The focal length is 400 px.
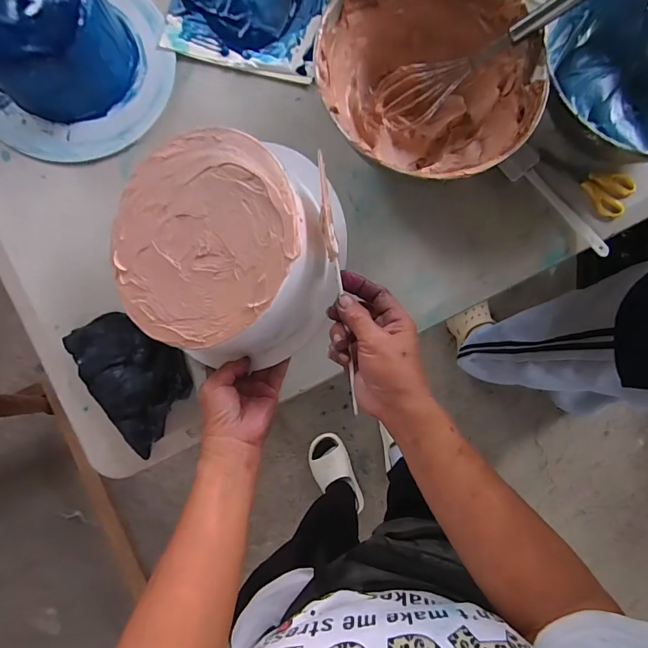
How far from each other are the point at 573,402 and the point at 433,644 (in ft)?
3.373

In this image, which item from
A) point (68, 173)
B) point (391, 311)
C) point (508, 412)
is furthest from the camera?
point (508, 412)

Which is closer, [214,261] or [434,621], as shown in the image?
[434,621]

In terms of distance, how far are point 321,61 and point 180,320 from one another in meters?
0.308

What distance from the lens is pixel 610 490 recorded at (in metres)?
1.079

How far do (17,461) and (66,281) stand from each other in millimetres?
1123

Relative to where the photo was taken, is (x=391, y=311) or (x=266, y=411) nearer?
(x=391, y=311)

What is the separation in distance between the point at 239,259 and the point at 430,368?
889mm

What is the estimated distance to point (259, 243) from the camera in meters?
0.358

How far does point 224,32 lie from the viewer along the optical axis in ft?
1.872

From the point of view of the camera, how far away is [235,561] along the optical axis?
0.332 meters

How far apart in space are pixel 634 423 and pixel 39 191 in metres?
1.482

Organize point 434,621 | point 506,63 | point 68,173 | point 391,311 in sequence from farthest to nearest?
1. point 68,173
2. point 506,63
3. point 391,311
4. point 434,621

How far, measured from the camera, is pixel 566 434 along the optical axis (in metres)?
1.164

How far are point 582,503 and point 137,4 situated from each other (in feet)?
4.760

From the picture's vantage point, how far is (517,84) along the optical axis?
48.5 centimetres

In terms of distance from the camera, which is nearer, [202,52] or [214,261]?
[214,261]

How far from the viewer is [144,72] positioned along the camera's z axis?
21.87 inches

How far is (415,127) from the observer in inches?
20.03

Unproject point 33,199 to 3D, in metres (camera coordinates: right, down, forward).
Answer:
(-0.337, -0.141, 0.530)

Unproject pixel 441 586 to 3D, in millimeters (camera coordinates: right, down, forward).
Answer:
(118, 264, 366)

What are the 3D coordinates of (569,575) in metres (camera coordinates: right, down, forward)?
(0.186, 0.191, 0.269)

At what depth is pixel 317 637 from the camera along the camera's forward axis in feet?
0.830
